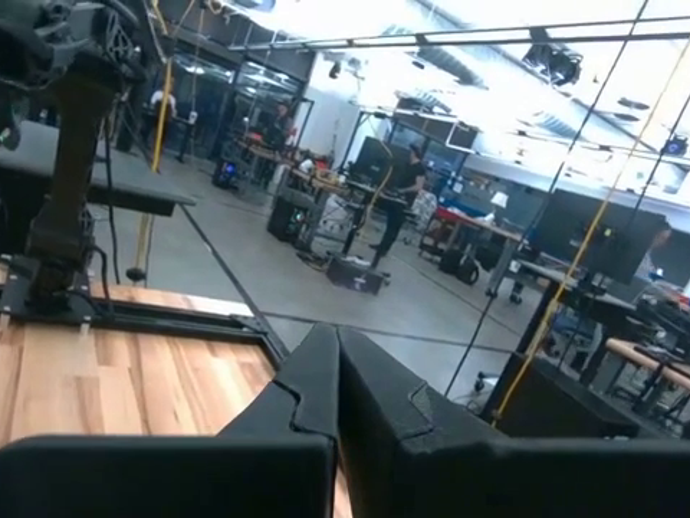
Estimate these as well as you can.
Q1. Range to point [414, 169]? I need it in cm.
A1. 502.9 cm

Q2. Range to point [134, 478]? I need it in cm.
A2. 3.2 cm

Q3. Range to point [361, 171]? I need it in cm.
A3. 501.6 cm

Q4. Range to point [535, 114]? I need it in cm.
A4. 525.0 cm

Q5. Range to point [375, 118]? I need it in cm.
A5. 544.7 cm

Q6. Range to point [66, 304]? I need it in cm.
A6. 67.7 cm

